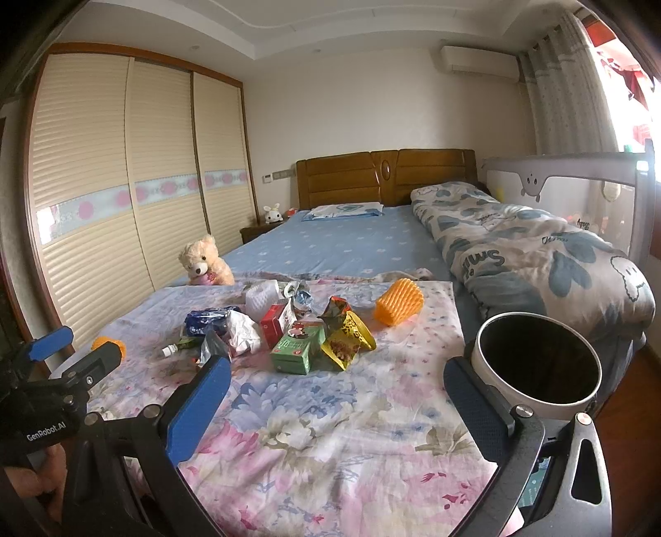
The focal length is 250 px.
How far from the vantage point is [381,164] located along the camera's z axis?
2205 millimetres

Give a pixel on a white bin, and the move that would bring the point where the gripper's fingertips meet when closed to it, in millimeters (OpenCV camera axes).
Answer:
(537, 359), offset (331, 89, 181)

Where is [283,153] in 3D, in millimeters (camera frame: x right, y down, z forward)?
(-566, -1389, 2430)

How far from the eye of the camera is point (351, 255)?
41.98 inches

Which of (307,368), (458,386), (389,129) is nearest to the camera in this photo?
(458,386)

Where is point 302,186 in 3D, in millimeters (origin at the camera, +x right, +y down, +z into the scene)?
(-343, -995, 2456)

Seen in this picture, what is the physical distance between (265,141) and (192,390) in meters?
2.932

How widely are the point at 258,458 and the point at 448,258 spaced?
0.777 meters

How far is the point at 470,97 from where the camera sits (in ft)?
5.712

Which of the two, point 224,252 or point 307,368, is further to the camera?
point 224,252

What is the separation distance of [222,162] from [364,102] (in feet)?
5.005

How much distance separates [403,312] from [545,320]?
24.5 cm

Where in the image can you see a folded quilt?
(537, 256)

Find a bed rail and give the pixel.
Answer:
[578,181]

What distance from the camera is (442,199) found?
5.881 feet

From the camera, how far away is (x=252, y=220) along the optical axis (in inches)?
107.19

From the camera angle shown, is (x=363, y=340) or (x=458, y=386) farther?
(x=363, y=340)

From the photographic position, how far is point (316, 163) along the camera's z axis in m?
2.348

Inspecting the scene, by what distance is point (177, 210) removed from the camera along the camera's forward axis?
1.672 meters

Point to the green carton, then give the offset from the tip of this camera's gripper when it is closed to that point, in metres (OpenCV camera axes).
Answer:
[298,349], offset (-0.051, 0.050, 0.196)

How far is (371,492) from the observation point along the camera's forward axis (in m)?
0.159
